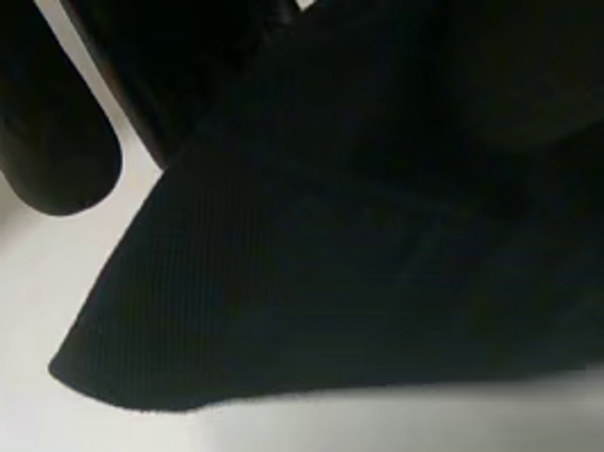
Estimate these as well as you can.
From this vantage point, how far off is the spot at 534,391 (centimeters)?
That's 25.0 centimeters.
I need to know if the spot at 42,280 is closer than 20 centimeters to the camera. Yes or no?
no
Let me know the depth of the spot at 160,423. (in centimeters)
Its depth is about 34.1 centimeters.
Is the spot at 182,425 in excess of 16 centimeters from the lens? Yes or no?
yes
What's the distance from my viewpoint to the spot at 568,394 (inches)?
I'd estimate 9.5 inches.
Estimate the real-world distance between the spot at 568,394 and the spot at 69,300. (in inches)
12.0 inches or so.
